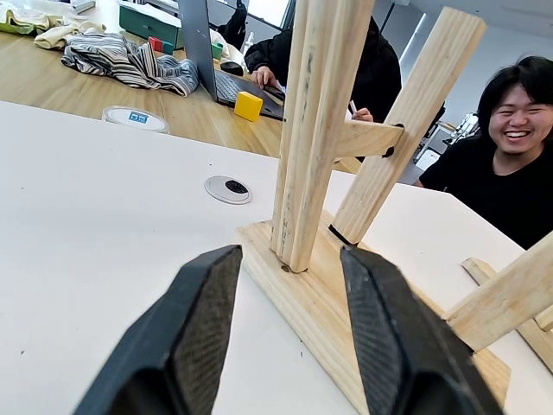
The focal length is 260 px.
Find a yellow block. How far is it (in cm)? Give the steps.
Location: (248, 104)
Endpoints: (236, 100), (259, 111)
Size in the image = sqrt((259 - 236)^2 + (111 - 100)^2) = 25 px
Actual size ≈ 6.2 cm
Distance from the camera = focal length * actual size / size in the image = 260 * 6.2 / 25 = 64.5 cm
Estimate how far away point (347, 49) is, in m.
0.13
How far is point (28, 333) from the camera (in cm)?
14.3
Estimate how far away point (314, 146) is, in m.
0.16
